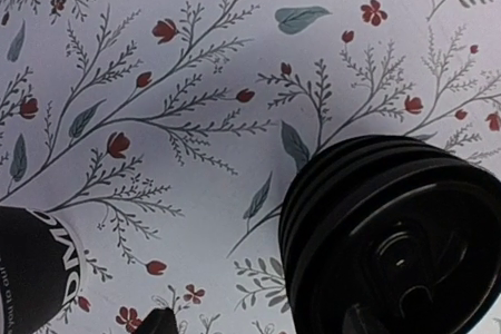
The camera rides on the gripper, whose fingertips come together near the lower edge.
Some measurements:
The sideways correction needed to align the end effector with the lid at (430,257) is 6.8 cm to the right.
The fingertips would draw level with the lid at (430,257) after a forward move of 4.0 cm.
